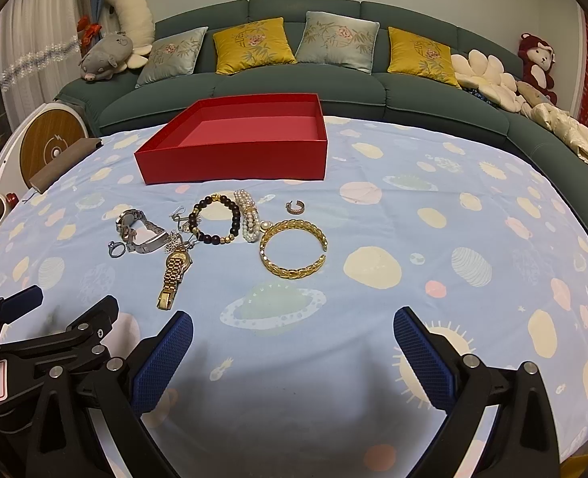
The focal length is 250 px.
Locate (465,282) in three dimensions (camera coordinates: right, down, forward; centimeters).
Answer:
(15.1, 3.9, 17.7)

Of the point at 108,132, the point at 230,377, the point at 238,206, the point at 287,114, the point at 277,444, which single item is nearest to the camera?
the point at 277,444

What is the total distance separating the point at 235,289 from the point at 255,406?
88 mm

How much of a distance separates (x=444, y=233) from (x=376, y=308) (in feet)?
0.399

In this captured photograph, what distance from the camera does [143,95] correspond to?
89.1cm

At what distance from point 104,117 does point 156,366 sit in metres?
1.417

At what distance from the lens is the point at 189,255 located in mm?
201

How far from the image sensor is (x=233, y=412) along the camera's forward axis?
0.117 m

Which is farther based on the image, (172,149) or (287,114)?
(287,114)

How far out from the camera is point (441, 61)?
0.914 m

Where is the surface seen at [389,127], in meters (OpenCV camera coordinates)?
(0.185, -0.215, 0.418)

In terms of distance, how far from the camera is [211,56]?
3.605ft

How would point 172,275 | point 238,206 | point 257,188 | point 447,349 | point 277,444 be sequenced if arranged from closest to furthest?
point 447,349
point 277,444
point 172,275
point 238,206
point 257,188

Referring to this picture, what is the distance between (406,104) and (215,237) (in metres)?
0.962

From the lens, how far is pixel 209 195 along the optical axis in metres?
0.266

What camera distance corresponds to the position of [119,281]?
18.1 cm

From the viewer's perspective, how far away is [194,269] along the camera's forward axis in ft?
0.634

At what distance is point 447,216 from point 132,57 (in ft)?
5.899

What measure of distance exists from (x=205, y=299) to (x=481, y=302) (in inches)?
8.97

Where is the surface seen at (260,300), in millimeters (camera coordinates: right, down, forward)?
(-24, 44, 175)

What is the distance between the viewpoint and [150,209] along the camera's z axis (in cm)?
25.1

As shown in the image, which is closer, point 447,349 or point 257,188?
point 447,349

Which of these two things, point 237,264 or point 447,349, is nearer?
point 447,349
